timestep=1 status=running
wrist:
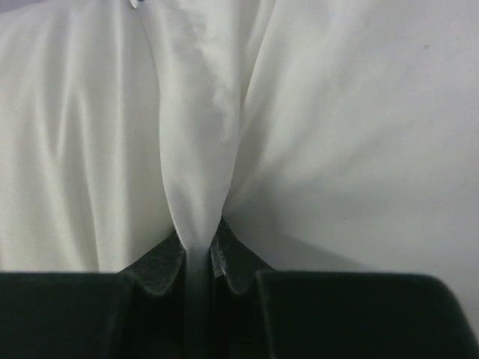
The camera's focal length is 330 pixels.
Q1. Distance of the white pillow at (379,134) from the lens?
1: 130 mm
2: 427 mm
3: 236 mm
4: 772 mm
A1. 1

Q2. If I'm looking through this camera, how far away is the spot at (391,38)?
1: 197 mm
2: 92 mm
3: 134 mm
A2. 3

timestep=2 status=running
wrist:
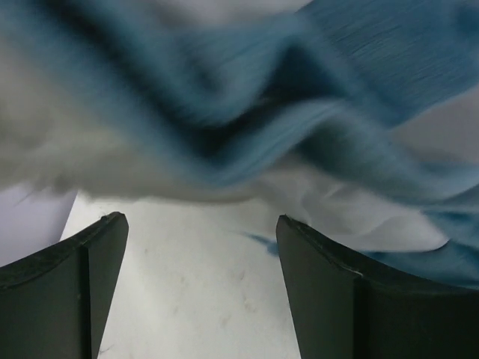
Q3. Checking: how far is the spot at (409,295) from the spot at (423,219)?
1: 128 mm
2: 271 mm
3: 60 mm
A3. 1

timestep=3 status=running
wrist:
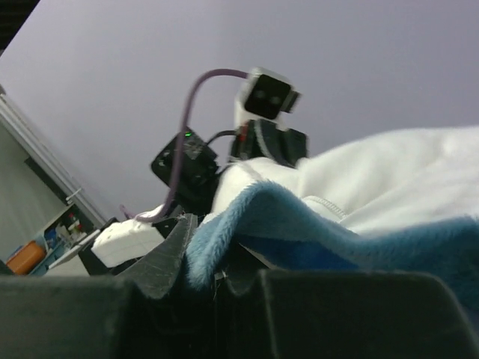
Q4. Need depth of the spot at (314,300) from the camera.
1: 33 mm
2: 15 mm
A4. 1

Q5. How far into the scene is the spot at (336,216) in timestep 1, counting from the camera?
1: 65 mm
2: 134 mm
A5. 2

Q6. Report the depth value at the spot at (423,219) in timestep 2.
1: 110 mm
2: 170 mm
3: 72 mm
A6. 2

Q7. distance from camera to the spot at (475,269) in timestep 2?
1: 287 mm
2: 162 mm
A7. 2

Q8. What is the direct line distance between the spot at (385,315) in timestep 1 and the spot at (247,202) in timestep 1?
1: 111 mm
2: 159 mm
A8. 1

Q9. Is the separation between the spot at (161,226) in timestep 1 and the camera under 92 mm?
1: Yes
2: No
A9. 2

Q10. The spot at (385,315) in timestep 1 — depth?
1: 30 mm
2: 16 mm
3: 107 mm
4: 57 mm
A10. 1

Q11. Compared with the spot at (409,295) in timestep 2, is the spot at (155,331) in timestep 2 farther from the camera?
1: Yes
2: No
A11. 1

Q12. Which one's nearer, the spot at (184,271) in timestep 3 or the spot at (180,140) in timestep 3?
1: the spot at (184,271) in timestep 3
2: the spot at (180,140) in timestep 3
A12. 1

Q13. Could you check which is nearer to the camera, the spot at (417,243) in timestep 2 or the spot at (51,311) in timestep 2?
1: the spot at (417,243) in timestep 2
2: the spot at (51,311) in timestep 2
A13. 2

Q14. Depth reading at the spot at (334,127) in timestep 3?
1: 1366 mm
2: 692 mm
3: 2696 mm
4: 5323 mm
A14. 2

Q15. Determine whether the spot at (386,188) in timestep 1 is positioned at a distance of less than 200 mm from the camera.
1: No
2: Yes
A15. 2

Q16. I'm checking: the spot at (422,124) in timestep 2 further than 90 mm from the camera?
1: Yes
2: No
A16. 1

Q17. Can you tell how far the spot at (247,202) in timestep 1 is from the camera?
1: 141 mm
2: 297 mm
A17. 1

